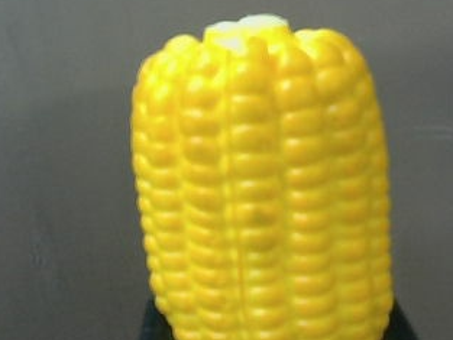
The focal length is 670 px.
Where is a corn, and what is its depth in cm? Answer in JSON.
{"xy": [258, 133], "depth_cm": 11.6}
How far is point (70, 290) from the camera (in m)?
0.20
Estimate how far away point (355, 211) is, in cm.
12.3
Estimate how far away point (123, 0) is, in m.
0.19
